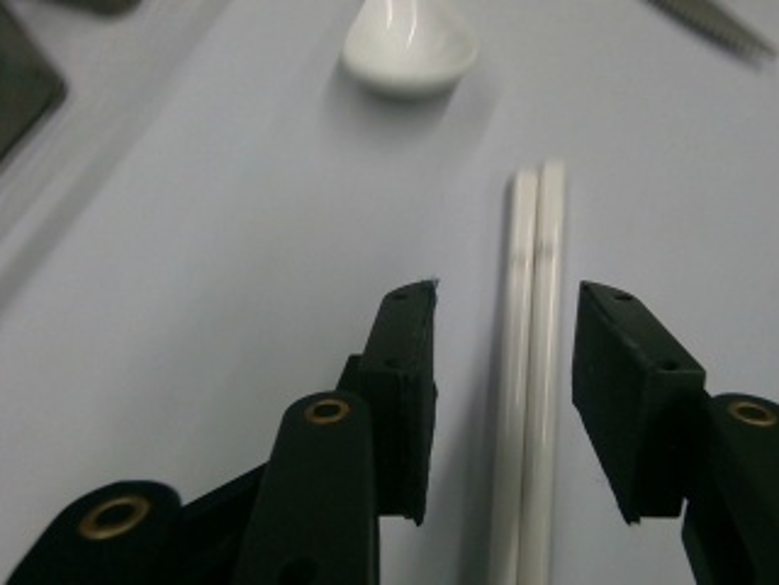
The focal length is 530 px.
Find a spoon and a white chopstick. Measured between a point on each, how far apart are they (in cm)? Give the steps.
Spoon: at (412, 42), depth ≈ 18.9 cm
White chopstick: at (527, 181), depth ≈ 16.7 cm
Gap in the image plane ≈ 6.6 cm
Depth gap = 18.9 - 16.7 = 2.2 cm
Distance = √(gap in the image plane² + depth gap²) = √(6.6² + 2.2²) = 7.0 cm
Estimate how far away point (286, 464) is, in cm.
6.0
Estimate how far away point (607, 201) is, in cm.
16.6
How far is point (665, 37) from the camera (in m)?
0.197
